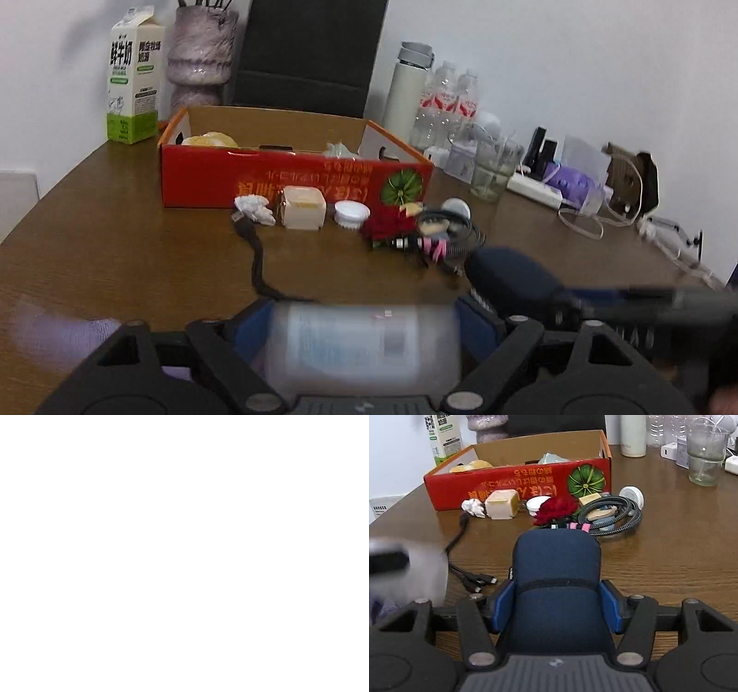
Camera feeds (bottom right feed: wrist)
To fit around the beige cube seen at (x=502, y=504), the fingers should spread 0.051 m.
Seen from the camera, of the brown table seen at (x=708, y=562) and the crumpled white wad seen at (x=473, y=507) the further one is the crumpled white wad.
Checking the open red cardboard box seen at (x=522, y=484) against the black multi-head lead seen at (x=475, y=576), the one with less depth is the black multi-head lead.
